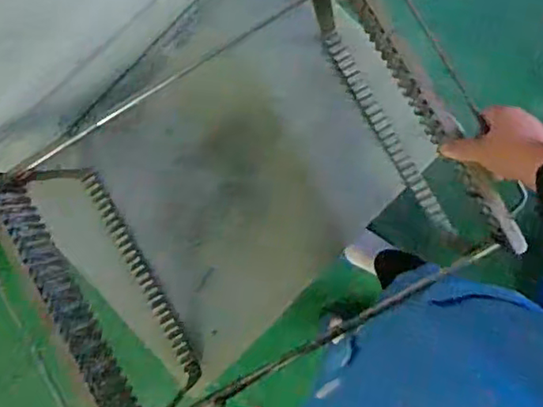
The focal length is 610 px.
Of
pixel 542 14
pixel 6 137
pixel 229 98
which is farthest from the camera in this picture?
pixel 542 14

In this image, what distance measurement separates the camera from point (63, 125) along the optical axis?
0.98 metres

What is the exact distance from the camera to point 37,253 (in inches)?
32.12

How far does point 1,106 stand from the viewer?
0.84 meters

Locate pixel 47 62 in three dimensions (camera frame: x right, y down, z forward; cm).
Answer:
(-31.0, -19.6, 84.7)

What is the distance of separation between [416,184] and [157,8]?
1.600 ft

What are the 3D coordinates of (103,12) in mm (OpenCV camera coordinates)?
(-238, -271, 859)

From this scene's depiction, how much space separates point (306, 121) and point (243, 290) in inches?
11.42

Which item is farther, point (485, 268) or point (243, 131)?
point (243, 131)

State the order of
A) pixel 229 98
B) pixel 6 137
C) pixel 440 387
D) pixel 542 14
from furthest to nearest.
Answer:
1. pixel 542 14
2. pixel 229 98
3. pixel 6 137
4. pixel 440 387

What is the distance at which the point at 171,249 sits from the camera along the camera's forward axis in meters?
1.01

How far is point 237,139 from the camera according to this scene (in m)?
1.01

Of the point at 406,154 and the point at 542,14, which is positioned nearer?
the point at 406,154

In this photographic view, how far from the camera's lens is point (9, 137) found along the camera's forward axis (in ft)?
2.98

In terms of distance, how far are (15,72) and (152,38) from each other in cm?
25.0

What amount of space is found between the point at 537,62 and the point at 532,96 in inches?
3.75

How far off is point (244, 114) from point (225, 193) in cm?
13.4

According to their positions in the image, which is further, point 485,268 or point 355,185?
point 355,185

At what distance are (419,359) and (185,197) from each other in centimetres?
49.0

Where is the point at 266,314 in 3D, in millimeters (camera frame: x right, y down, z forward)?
(-7, 175, 993)

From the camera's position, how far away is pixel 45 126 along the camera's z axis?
3.131 ft

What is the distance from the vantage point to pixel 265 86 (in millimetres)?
993

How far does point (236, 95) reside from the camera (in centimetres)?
100.3
